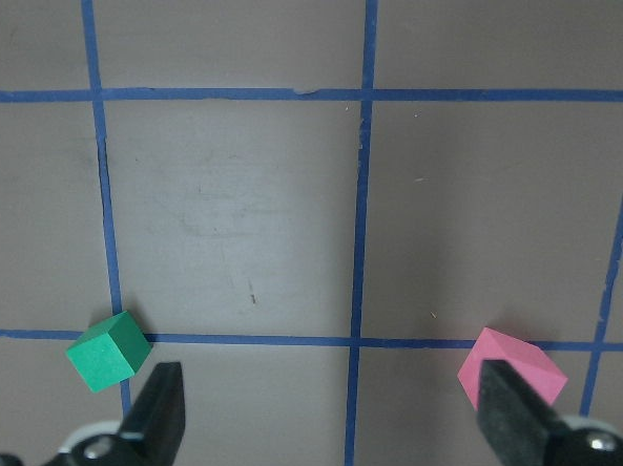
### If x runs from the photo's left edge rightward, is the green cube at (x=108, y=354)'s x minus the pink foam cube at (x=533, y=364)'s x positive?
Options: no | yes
no

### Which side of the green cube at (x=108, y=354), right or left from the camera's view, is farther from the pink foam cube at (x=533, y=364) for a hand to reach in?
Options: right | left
left

